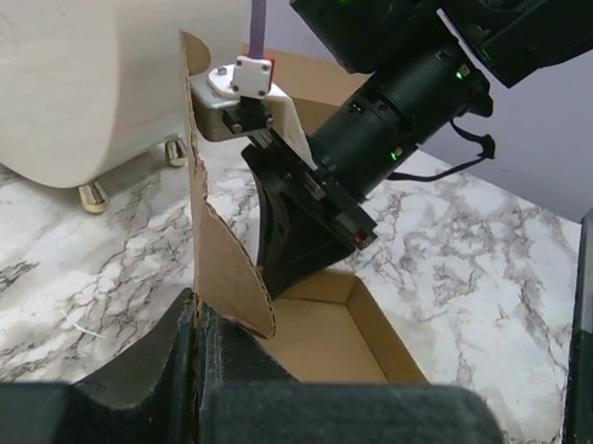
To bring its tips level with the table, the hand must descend 16 centimetres.
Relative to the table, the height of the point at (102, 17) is 18 centimetres.
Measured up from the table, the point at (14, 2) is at 16 centimetres.
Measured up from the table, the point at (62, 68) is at 13 centimetres.
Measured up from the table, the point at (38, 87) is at 11 centimetres.
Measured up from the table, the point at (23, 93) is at 10 centimetres.
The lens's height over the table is 26 centimetres.
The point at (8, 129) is 5 centimetres above the table.
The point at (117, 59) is 15 centimetres above the table.
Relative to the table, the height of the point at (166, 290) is 0 centimetres.
